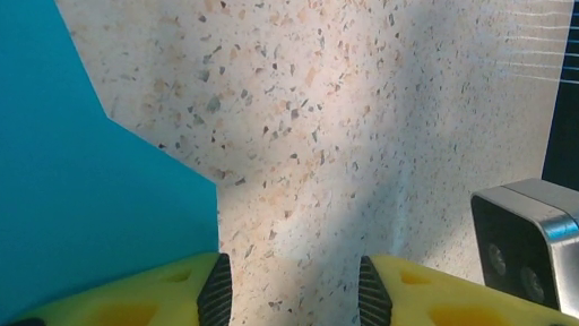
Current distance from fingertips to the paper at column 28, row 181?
Close to 0.055 metres.
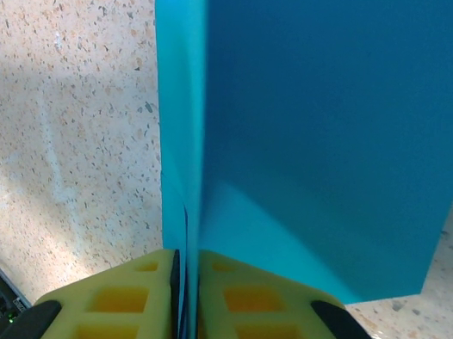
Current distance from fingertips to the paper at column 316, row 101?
Close to 0.056 metres.
